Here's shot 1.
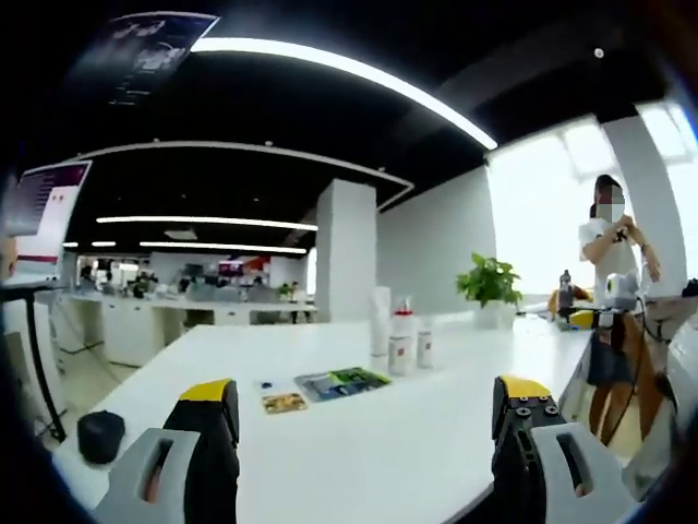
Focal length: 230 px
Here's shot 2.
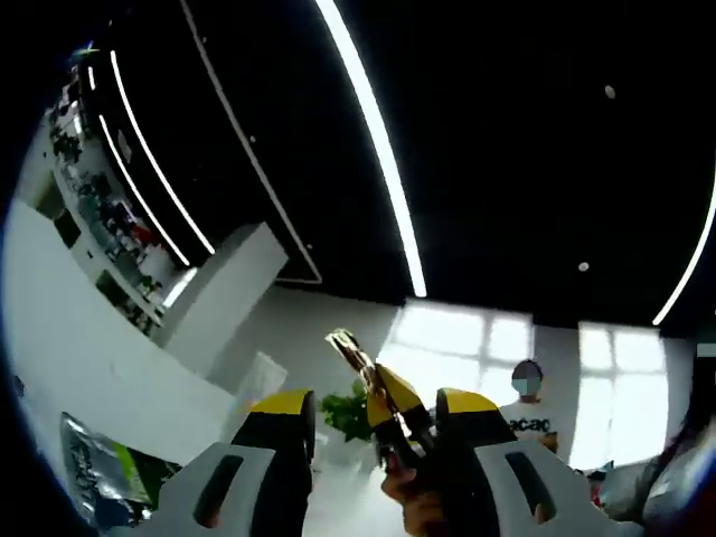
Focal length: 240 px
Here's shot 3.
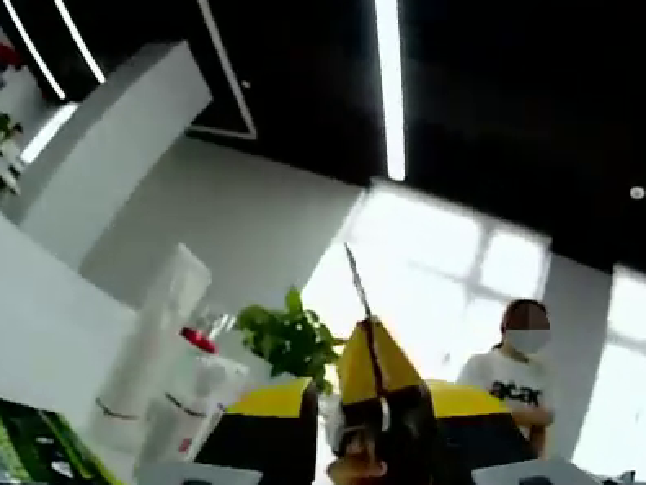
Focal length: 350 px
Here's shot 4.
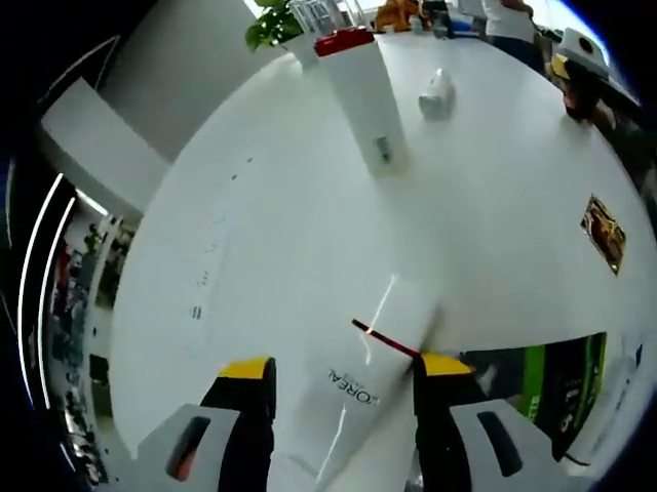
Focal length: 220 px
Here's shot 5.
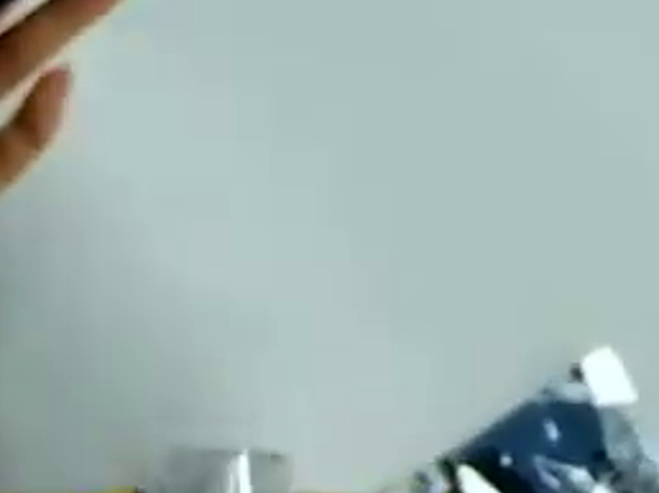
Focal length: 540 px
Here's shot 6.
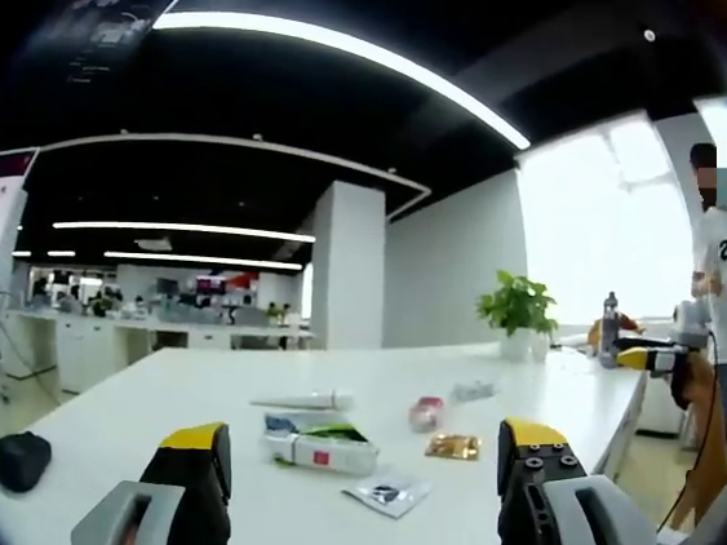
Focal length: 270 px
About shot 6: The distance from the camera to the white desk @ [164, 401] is 13.4 inches.
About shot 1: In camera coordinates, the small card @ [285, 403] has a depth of 12.1 inches.
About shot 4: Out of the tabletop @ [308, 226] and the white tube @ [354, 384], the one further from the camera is the tabletop.
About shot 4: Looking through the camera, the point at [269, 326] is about 6.5 inches away.
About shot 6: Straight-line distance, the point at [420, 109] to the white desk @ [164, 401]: 109.1 inches.
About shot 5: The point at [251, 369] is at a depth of 5.8 inches.
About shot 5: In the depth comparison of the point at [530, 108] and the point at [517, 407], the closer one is the point at [517, 407].
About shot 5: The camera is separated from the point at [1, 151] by 4.5 inches.
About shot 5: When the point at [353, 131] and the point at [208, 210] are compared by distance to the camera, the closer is the point at [208, 210].
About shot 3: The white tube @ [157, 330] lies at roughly 9.8 inches from the camera.
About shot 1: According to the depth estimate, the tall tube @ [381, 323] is 19.7 inches from the camera.
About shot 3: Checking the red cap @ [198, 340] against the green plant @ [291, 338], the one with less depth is the red cap.
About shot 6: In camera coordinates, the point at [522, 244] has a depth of 95.6 inches.
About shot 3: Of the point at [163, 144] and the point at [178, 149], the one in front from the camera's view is the point at [163, 144].
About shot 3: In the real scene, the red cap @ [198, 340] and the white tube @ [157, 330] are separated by 3.2 inches, point to point.
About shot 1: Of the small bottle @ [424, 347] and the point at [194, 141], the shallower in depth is the small bottle @ [424, 347].
